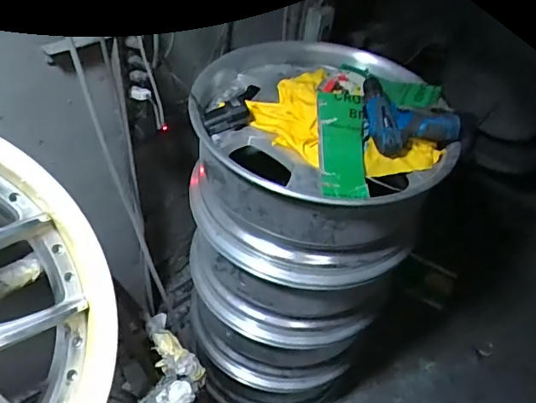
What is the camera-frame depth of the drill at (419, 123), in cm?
92.7
